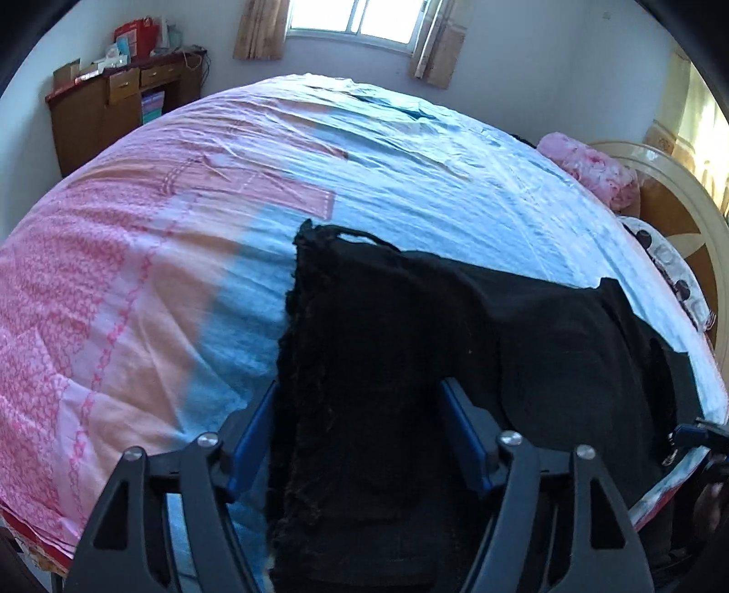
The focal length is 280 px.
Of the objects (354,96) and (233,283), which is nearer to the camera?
(233,283)

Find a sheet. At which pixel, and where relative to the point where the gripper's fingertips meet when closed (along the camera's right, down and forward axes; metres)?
[136,273], offset (-0.122, -0.056, -0.013)

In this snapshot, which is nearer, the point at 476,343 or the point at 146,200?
the point at 476,343

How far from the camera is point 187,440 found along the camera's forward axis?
0.092m

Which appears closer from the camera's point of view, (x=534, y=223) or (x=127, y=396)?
(x=127, y=396)

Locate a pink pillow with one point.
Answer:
[592,168]

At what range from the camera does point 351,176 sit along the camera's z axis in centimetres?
24.0

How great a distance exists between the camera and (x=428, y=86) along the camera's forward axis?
1.564m

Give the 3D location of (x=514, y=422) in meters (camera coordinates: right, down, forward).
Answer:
(0.075, 0.052, 0.110)

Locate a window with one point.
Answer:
(356,18)

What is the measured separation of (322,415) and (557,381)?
0.134 metres

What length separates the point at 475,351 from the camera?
11.7cm

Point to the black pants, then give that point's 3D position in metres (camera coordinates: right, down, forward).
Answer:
[455,346], at (0.043, 0.015, 0.114)

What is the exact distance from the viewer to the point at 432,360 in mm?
111

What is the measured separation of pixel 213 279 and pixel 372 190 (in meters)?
0.160

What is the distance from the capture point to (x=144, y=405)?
9.2 cm

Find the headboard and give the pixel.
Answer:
(674,214)

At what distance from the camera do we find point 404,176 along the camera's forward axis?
0.907 feet

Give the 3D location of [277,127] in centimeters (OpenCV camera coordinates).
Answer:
(-9.2, -21.6, 26.5)

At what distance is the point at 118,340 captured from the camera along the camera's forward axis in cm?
9.9

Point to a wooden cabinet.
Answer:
(105, 114)

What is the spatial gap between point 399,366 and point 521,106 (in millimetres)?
2635

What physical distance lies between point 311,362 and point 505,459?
0.251ft
